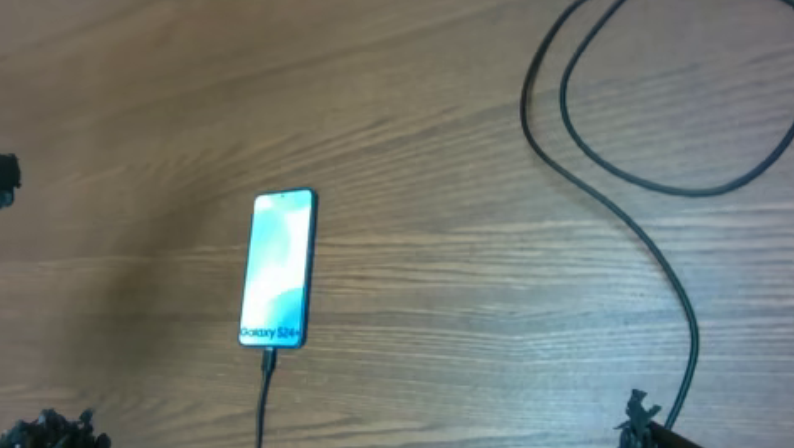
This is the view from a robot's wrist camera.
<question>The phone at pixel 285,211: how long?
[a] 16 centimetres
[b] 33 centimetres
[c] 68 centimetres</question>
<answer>[a] 16 centimetres</answer>
